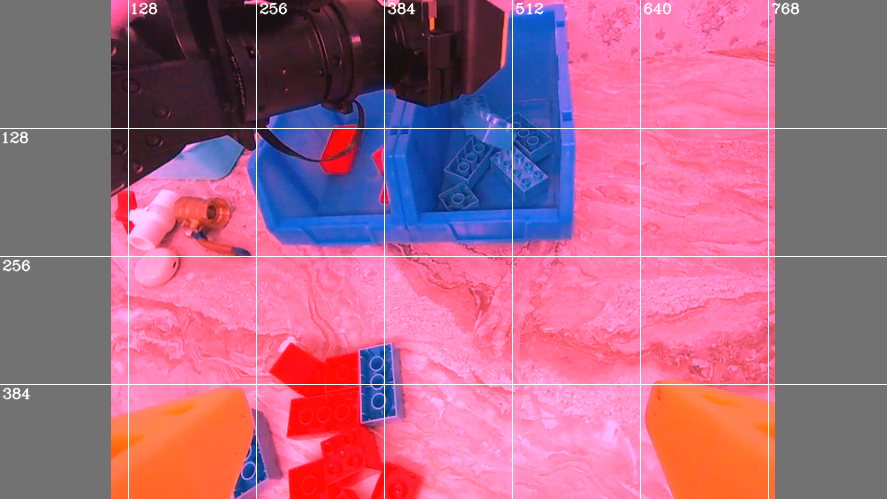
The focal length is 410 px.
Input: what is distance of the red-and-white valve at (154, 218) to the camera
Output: 50.0 centimeters
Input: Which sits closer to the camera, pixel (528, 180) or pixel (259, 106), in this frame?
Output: pixel (259, 106)
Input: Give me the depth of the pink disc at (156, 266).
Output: 47.4 centimeters
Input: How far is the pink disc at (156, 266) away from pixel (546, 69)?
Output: 51.2 centimeters
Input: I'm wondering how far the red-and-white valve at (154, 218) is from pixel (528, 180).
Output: 45.7 centimeters
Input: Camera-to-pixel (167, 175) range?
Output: 57.9 centimeters
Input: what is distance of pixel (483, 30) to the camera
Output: 26.1 centimeters
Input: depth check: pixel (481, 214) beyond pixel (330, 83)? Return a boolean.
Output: true
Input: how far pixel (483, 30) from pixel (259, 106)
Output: 14.7 centimeters
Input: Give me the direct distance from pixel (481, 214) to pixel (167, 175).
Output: 48.6 centimeters
